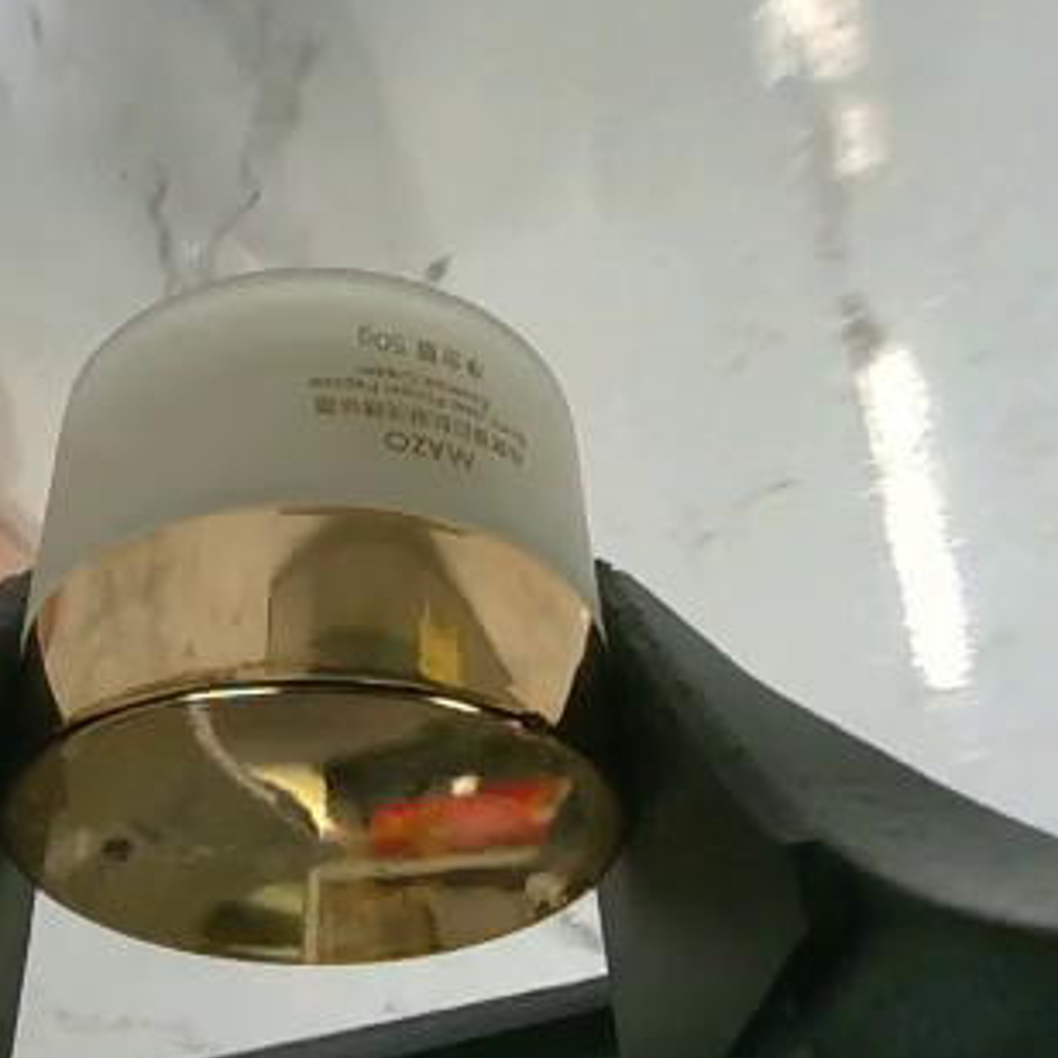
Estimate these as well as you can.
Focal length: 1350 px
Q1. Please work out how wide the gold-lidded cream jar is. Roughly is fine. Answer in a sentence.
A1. Side to side, the width of the gold-lidded cream jar is about 51 mm.

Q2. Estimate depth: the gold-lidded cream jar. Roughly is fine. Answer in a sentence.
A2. The gold-lidded cream jar is at a depth of 107 mm.

